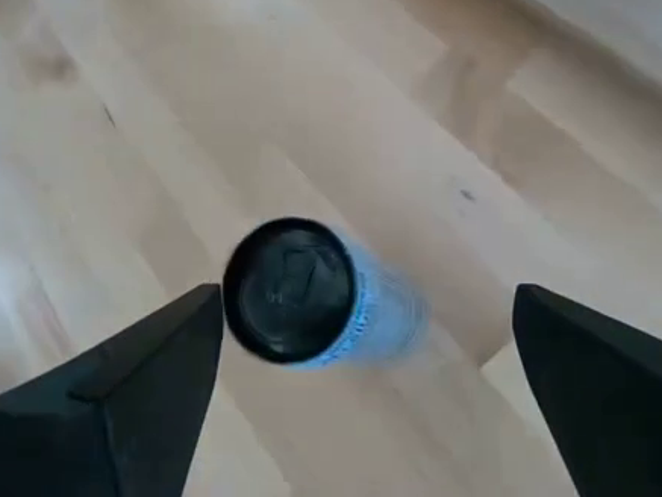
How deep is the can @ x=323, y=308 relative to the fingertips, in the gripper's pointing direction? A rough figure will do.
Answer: 2 inches
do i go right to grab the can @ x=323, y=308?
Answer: no
